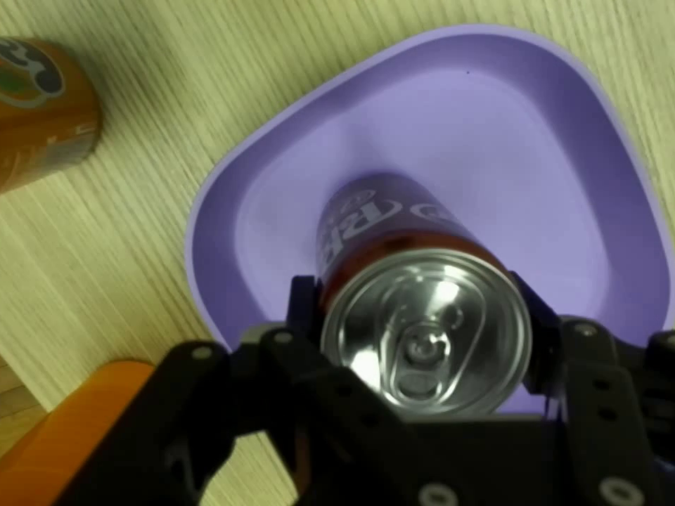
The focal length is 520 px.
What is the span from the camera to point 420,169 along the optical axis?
22.8 cm

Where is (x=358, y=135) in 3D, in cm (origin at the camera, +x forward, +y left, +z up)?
(22.4, -0.9, 5.1)

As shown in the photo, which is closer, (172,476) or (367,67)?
(172,476)

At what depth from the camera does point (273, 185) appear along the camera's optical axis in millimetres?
233

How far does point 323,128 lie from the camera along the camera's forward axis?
0.22m

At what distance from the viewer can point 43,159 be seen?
0.608 feet

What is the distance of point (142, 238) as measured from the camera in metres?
0.24

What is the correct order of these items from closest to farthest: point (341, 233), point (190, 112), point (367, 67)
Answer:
1. point (341, 233)
2. point (367, 67)
3. point (190, 112)

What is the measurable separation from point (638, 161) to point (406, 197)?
0.10m

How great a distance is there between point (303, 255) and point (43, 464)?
0.441 ft

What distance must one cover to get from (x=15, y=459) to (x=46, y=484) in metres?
0.02

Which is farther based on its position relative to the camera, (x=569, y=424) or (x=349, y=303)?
(x=349, y=303)

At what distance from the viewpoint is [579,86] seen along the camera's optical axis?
0.20m

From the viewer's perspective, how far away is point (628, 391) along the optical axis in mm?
100

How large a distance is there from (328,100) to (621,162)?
0.12 metres

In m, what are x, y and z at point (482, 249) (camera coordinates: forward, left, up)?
(0.137, -0.038, 0.001)

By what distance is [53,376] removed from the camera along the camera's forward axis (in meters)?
0.27

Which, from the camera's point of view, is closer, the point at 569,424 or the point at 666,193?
the point at 569,424

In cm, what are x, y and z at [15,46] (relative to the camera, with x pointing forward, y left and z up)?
(18.2, 11.8, 7.6)

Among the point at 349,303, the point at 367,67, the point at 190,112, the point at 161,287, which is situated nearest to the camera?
the point at 349,303

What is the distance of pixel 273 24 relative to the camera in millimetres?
211

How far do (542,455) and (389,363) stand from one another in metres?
0.05

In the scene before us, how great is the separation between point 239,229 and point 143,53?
0.283 feet
